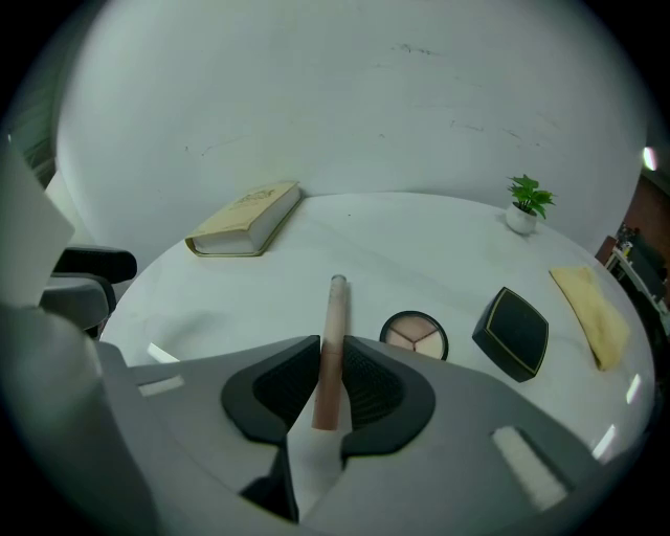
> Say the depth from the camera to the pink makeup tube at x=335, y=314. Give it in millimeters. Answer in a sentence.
The distance from the camera to the pink makeup tube at x=335, y=314 is 130 millimeters.
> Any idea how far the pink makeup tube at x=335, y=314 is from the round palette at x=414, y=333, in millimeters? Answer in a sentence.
The 3D distance between the pink makeup tube at x=335, y=314 and the round palette at x=414, y=333 comes to 64 millimeters.
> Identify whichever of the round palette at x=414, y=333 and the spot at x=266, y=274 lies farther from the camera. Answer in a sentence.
Between the spot at x=266, y=274 and the round palette at x=414, y=333, the one that lies farther from the camera is the spot at x=266, y=274.
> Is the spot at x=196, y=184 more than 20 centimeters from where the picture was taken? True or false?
True
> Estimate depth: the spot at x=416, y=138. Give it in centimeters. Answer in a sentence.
From the lens, the spot at x=416, y=138 is about 25.9 centimeters away.
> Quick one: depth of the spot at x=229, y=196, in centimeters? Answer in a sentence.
The estimated depth of the spot at x=229, y=196 from the camera is 38.7 centimeters.
